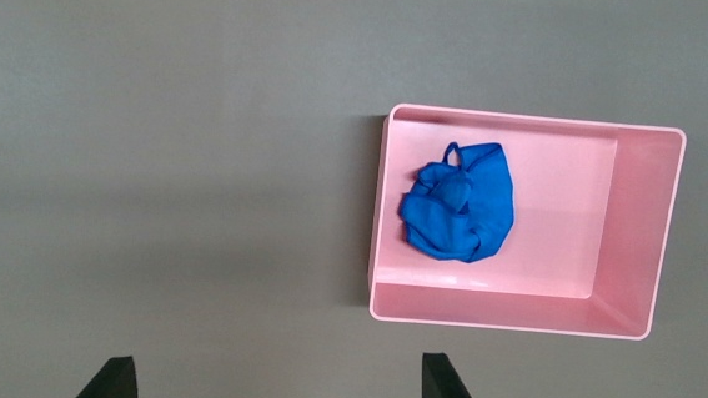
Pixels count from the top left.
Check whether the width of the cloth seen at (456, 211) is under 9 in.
yes

